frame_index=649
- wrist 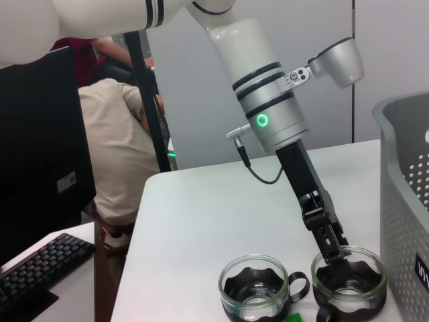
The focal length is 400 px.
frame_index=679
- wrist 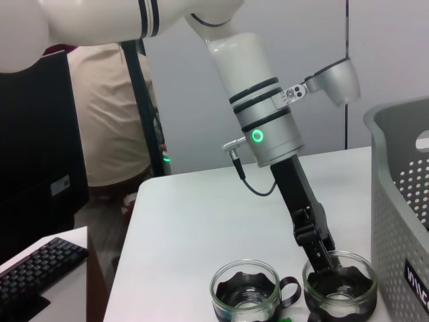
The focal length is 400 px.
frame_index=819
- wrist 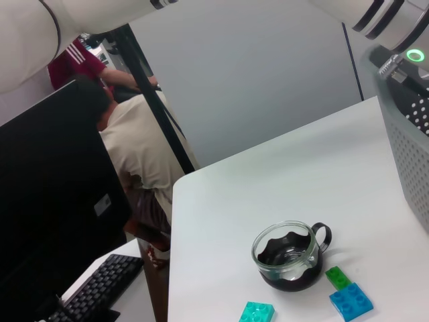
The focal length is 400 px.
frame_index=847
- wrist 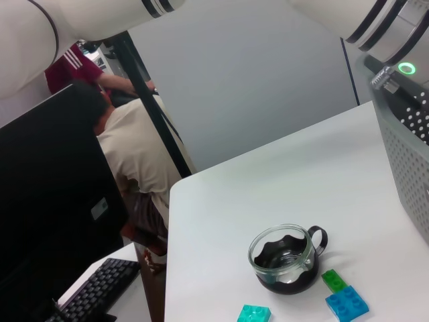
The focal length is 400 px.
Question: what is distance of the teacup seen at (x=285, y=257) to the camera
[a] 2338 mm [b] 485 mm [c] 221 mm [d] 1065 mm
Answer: b

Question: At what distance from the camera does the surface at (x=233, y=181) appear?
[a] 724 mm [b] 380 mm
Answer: a

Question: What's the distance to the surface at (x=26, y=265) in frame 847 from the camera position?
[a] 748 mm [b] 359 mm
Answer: a

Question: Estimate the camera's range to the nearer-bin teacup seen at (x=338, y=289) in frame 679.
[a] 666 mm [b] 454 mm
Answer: b

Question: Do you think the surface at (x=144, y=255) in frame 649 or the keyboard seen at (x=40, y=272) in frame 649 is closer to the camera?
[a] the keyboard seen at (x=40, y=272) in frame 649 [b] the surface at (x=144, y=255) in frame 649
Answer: b

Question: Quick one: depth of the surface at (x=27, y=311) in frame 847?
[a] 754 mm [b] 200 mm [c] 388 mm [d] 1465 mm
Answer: a

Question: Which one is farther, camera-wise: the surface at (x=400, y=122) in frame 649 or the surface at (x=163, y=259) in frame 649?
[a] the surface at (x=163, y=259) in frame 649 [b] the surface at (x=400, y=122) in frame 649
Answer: a

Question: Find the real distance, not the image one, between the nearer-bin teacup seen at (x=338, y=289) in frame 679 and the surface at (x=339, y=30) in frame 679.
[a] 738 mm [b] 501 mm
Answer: b

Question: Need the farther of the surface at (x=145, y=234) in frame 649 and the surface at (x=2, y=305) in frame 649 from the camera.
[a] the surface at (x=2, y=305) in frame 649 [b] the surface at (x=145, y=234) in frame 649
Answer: a

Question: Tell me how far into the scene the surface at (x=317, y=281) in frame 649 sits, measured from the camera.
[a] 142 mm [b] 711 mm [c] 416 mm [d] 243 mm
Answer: c

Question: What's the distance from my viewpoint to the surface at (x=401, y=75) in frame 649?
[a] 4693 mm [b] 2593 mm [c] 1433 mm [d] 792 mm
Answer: d

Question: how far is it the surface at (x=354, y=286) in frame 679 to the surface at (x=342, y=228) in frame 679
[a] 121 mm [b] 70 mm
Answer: a

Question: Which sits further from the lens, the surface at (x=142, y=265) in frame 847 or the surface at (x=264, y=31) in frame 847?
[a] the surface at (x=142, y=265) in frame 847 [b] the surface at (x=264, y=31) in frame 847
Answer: a

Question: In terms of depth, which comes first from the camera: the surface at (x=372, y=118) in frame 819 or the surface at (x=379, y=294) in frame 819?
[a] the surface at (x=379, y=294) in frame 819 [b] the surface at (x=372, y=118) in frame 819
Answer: a

